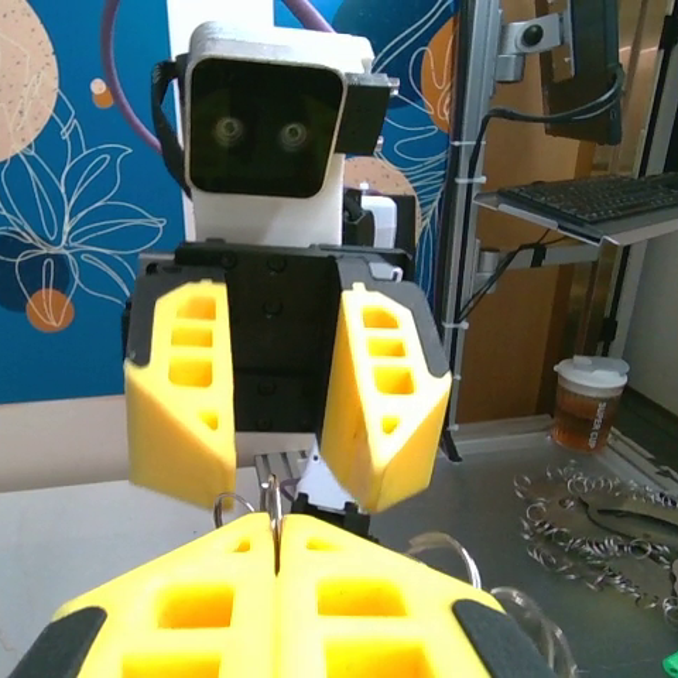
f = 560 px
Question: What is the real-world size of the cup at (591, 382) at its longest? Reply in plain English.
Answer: About 14.6 centimetres, I think.

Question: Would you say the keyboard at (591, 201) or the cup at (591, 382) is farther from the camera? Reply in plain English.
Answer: That would be the cup.

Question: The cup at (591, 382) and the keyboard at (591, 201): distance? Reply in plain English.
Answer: Close to 26.9 centimetres.

